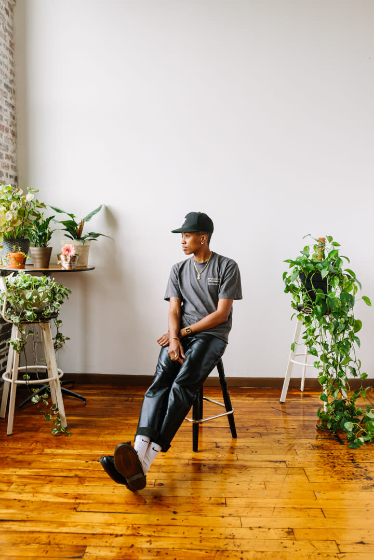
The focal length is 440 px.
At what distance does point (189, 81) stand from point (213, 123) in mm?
363

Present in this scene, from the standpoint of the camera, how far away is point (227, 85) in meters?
3.35

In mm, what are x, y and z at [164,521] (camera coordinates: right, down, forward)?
(-99, 1057, 1930)

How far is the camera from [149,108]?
3379 mm

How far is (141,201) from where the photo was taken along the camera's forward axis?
345 cm

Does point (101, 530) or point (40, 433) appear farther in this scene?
point (40, 433)

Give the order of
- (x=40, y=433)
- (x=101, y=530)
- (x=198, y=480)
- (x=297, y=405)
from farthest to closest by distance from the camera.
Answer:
(x=297, y=405), (x=40, y=433), (x=198, y=480), (x=101, y=530)

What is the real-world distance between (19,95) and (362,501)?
139 inches

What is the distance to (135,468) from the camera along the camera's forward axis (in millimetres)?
2025

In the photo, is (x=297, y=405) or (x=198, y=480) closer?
(x=198, y=480)

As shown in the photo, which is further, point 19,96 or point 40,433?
point 19,96

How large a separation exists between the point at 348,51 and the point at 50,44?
225 cm

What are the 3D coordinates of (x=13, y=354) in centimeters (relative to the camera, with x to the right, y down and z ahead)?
(-115, 49, 292)

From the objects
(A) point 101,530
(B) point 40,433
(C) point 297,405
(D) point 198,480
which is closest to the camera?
(A) point 101,530

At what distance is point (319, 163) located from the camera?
3408 mm

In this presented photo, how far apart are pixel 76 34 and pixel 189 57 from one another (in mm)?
870

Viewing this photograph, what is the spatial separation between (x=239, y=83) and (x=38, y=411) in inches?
110

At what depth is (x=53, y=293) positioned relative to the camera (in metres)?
2.73

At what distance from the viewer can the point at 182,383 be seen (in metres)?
2.30

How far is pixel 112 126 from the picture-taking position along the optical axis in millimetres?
3402

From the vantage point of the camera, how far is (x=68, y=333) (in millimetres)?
3578

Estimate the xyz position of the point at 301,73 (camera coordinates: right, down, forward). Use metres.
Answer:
(0.86, -1.56, 3.34)

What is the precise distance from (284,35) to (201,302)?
7.12 feet
